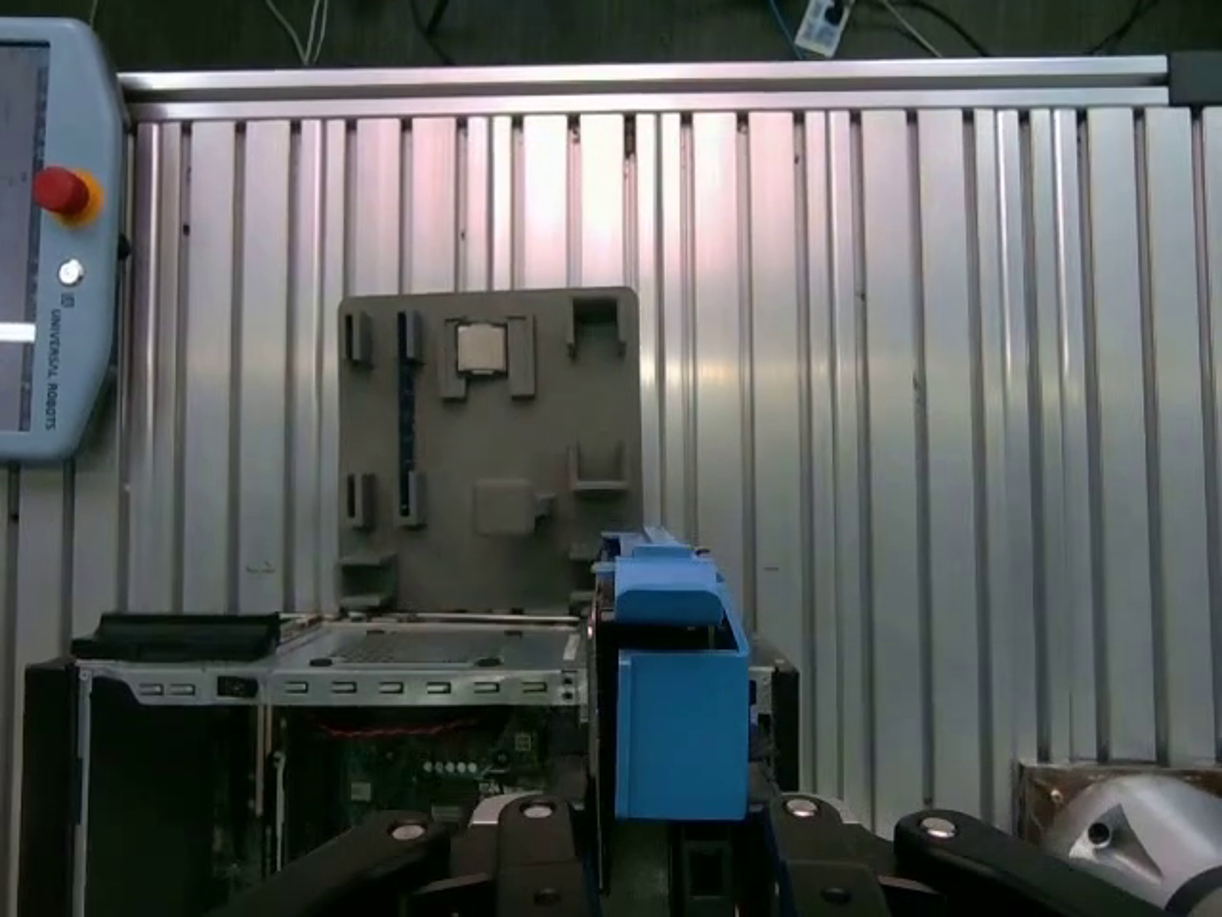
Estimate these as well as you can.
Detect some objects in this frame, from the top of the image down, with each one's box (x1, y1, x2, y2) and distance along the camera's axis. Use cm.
1. gray plastic tray: [338, 288, 642, 611], 51.9 cm
2. silver metal cylinder: [1043, 776, 1222, 917], 45.1 cm

